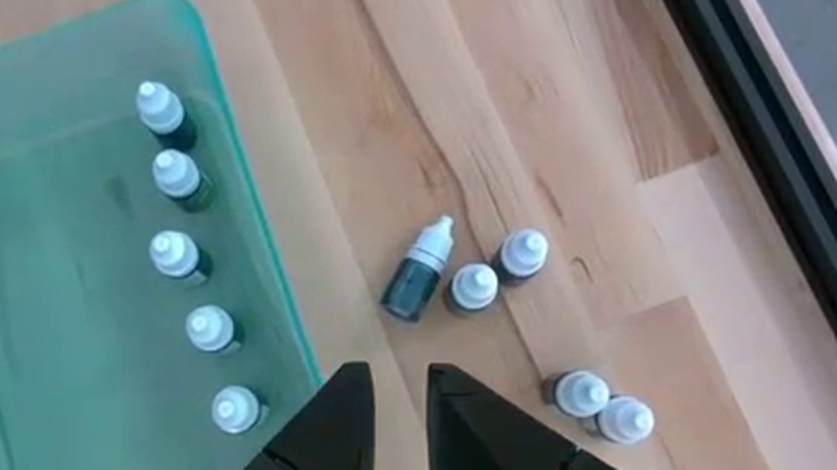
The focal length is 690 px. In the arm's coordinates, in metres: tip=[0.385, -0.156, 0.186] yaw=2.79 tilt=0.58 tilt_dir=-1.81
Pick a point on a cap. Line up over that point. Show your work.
Cap: pixel (235, 406)
Where the gripper would land: (403, 421)
Offset right in the image ≈ -0.063 m
Offset up in the image ≈ 0.004 m
Image right, in the arm's axes = (cos(yaw), sin(yaw)) = (cos(2.79), sin(2.79)) = (-0.939, 0.344)
Image up, in the arm's axes = (-sin(yaw), cos(yaw)) = (-0.344, -0.939)
Move = offset right × image right + offset up × image up = -0.063 × (-0.939, 0.344) + 0.004 × (-0.344, -0.939) = (0.058, -0.025) m
Goal = tip + move = (0.385, -0.156) + (0.058, -0.025) = (0.443, -0.181) m
Distance to move = √(0.058² + (-0.025)²) = 0.063 m
Lined up before moving (within 0.02 m)? 0.063 ≥ 0.02, so no
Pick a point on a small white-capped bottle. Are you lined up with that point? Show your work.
Small white-capped bottle: pixel (179, 259)
Where the gripper would land: (403, 421)
Offset right in the image ≈ -0.089 m
Offset up in the image ≈ 0.063 m
Image right, in the arm's axes = (cos(yaw), sin(yaw)) = (cos(2.79), sin(2.79)) = (-0.939, 0.344)
Image up, in the arm's axes = (-sin(yaw), cos(yaw)) = (-0.344, -0.939)
Move = offset right × image right + offset up × image up = -0.089 × (-0.939, 0.344) + 0.063 × (-0.344, -0.939) = (0.062, -0.090) m
Goal = tip + move = (0.385, -0.156) + (0.062, -0.090) = (0.447, -0.246) m
Distance to move = √(0.062² + (-0.090)²) = 0.109 m
Lined up (within 0.02 m)? 0.109 ≥ 0.02, so no
